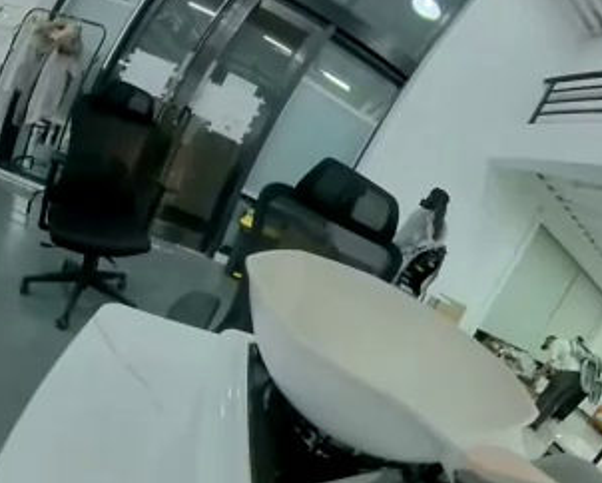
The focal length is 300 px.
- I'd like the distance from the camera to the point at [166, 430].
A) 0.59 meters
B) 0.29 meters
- B
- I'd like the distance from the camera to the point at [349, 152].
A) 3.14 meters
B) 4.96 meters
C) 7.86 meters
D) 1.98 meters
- A
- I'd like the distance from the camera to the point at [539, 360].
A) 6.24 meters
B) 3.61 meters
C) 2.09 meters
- B
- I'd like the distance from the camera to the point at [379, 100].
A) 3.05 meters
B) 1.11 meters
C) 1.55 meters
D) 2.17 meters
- A
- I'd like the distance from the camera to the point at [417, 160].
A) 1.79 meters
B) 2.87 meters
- B
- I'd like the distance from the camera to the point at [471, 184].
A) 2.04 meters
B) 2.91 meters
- B
